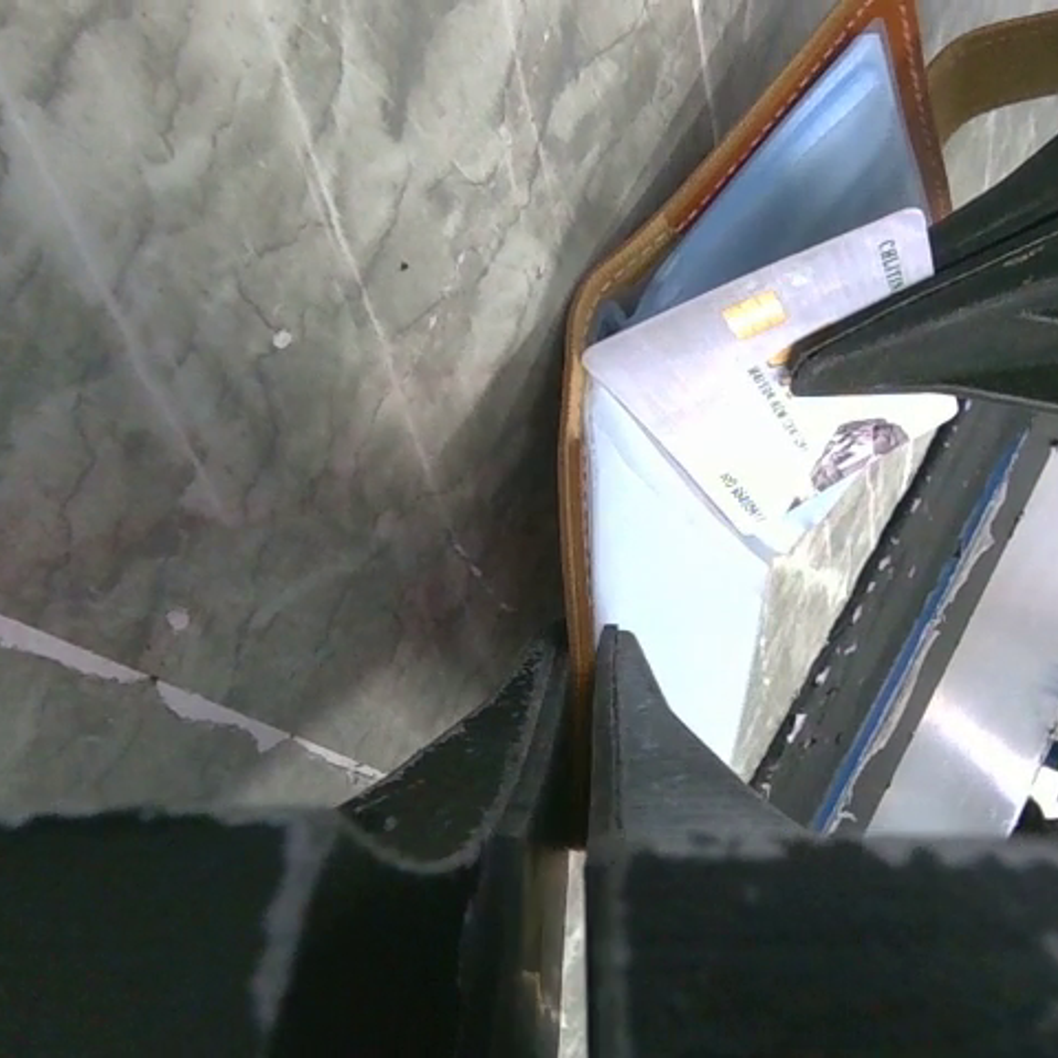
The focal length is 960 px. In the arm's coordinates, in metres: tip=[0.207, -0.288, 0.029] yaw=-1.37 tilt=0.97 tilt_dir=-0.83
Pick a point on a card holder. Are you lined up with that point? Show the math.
Card holder: at (823, 164)
Spot straight below the gripper: (493, 601)
Gap right in the picture ≈ 0.058 m
Gap up in the picture ≈ 0.068 m
Picture right, in the arm's axes = (cos(yaw), sin(yaw)) = (cos(-1.37), sin(-1.37)) = (0.199, -0.980)
Picture up, in the arm's axes = (-sin(yaw), cos(yaw)) = (0.980, 0.199)
Move = gap right · picture right + gap up · picture up = 0.058 · (0.199, -0.980) + 0.068 · (0.980, 0.199) = (0.078, -0.043) m
Goal = tip + move = (0.207, -0.288) + (0.078, -0.043) = (0.285, -0.331) m
Length of the move = √(0.078² + (-0.043)²) = 0.089 m
Lined up (within 0.02 m)? 0.089 ≥ 0.02, so no
